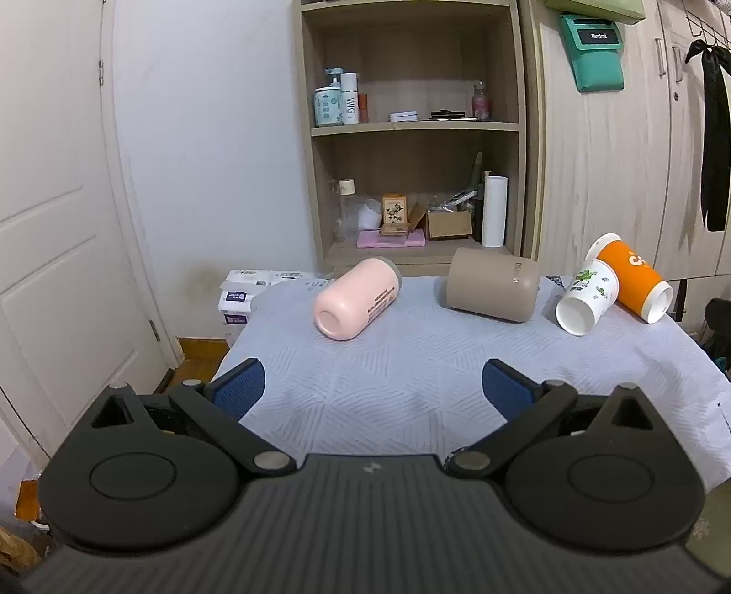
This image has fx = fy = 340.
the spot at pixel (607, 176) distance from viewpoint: 59.5 centimeters.
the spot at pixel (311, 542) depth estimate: 4.0 centimeters.
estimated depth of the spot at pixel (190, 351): 142.5 centimeters.
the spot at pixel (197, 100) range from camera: 94.7 centimeters.
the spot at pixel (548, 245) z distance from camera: 68.3 centimeters.
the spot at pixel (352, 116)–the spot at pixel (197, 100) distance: 66.0 centimeters.
